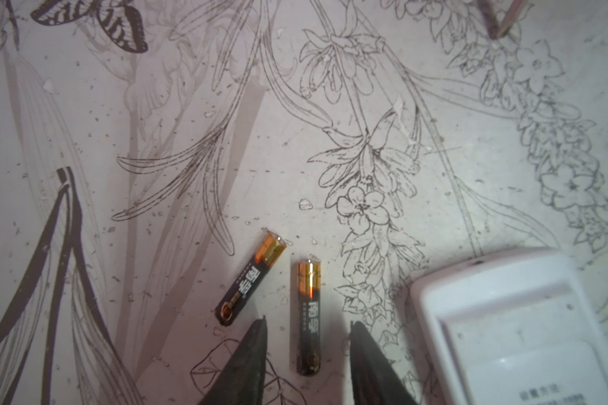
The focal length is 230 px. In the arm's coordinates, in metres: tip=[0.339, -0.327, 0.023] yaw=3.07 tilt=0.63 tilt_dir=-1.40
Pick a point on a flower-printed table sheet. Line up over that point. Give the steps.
Flower-printed table sheet: at (351, 125)
Spot straight below the gripper: (306, 333)
Error right in the picture ~ 0.022 m
Error up in the picture ~ 0.087 m
Picture right, in the arm's axes = (cos(yaw), sin(yaw)) = (cos(3.07), sin(3.07)) = (-0.997, 0.072)
Picture up, in the arm's axes = (-sin(yaw), cos(yaw)) = (-0.072, -0.997)
Move = error right * picture right + error up * picture up = 0.022 * (-0.997, 0.072) + 0.087 * (-0.072, -0.997) = (-0.028, -0.085) m
New position = tip + move = (0.339, -0.327) + (-0.028, -0.085) = (0.311, -0.412) m
Length of the move = sqrt((-0.028)**2 + (-0.085)**2) = 0.089 m
Already lined up (within 0.02 m)? 0.089 >= 0.02, so no
